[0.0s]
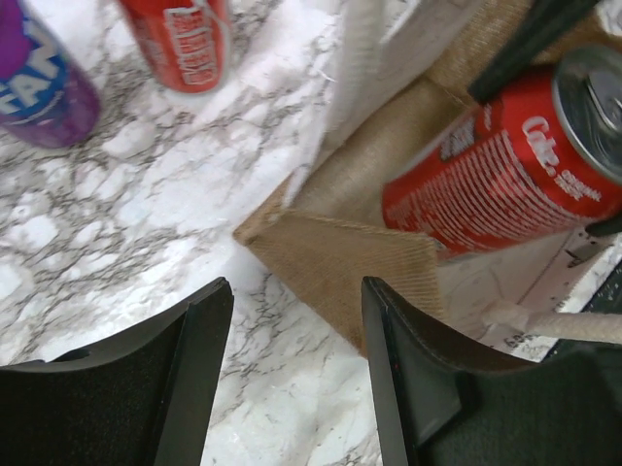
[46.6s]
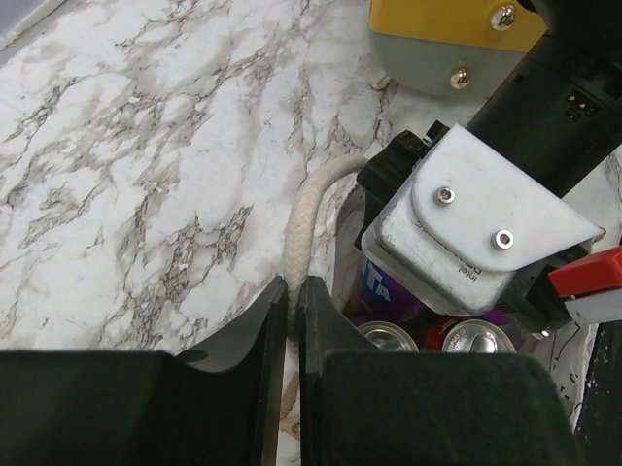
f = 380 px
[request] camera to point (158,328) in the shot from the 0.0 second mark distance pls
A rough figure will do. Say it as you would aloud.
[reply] nine centimetres
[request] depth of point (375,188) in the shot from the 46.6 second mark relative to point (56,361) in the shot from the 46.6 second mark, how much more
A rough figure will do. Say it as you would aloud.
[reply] fourteen centimetres
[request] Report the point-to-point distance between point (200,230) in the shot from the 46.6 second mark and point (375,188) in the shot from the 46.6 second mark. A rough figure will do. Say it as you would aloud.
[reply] twenty-five centimetres
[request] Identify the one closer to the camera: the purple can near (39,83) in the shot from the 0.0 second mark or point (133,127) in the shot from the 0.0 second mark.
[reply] the purple can near (39,83) in the shot from the 0.0 second mark
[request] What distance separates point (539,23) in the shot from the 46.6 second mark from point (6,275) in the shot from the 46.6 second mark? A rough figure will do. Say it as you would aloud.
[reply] fifty-four centimetres
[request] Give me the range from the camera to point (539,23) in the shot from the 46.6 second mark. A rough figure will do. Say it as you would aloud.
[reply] thirty-five centimetres
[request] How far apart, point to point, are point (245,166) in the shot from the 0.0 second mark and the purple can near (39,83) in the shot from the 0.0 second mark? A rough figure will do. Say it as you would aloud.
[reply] fourteen centimetres
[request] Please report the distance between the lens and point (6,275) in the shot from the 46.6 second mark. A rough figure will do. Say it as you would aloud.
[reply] thirty-five centimetres
